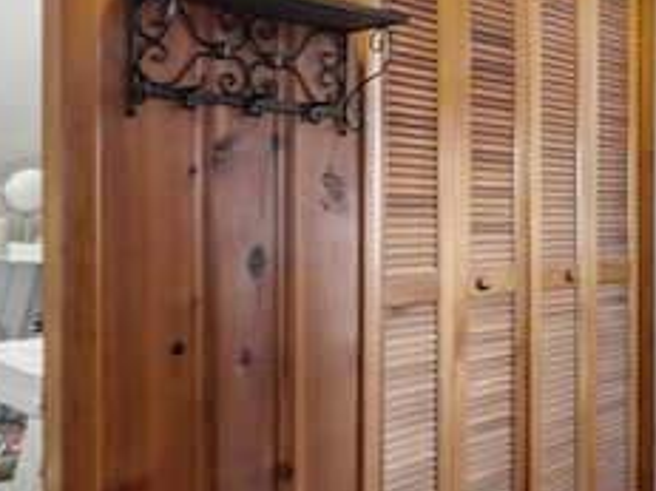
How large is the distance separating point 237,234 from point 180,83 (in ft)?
1.04

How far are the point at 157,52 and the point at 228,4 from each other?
0.18 meters

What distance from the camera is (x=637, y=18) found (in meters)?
2.72

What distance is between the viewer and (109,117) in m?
1.60

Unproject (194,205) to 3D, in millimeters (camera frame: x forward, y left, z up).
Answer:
(1706, 244, 81)

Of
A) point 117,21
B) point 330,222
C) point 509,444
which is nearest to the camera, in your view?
point 117,21

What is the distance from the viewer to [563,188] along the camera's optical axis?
8.20 feet

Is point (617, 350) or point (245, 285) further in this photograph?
point (617, 350)

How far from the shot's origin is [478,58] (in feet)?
7.36

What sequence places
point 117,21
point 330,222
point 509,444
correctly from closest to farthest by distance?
1. point 117,21
2. point 330,222
3. point 509,444

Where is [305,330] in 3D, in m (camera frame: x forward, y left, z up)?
(1.86, 0.04, -0.18)

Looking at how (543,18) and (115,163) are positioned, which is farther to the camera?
(543,18)

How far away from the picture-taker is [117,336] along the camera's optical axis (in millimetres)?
1626

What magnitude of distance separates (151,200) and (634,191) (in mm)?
1760

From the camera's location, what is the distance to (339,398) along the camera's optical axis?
192cm

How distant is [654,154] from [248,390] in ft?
5.56

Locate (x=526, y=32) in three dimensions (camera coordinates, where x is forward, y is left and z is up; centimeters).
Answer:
(235, -58, 63)

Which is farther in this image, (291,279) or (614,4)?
(614,4)

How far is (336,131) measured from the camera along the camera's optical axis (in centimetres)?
189

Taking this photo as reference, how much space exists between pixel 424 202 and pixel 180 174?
695 mm

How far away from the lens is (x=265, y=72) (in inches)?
70.7

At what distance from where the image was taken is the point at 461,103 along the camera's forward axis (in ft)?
7.20

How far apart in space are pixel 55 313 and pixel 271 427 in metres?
0.50
